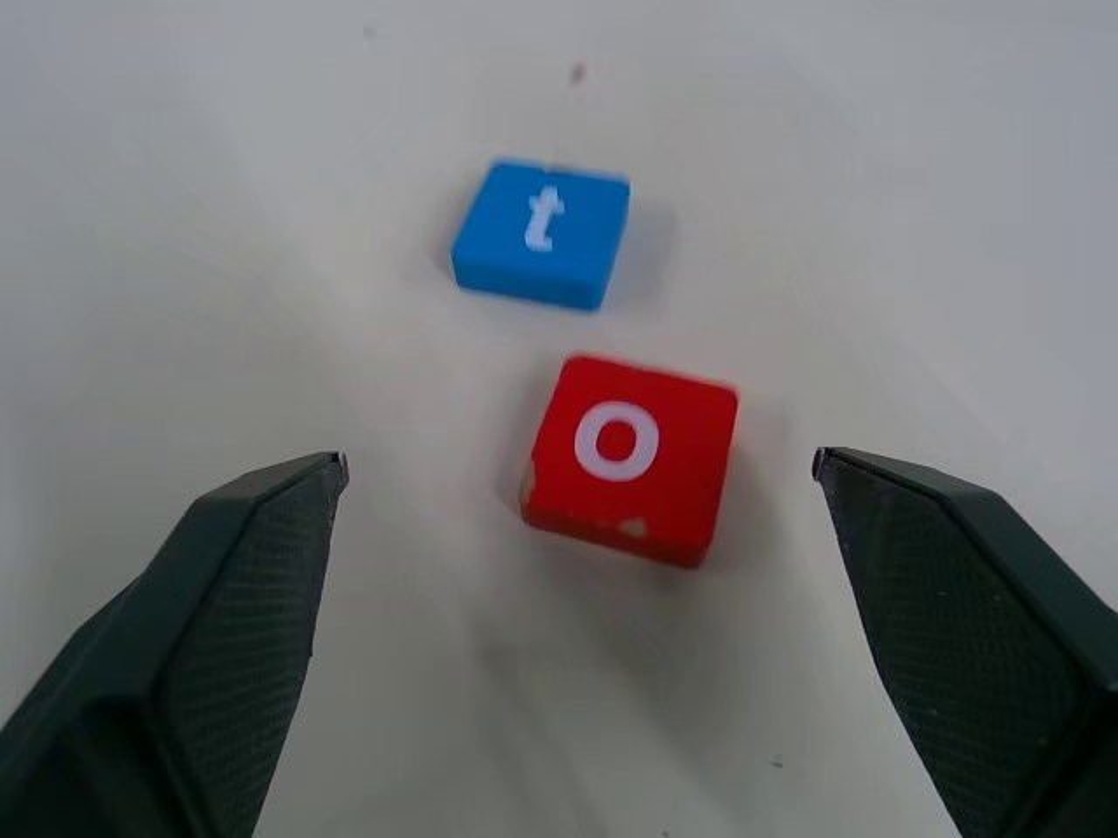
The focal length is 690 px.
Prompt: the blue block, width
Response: Maybe 3.1 centimetres.

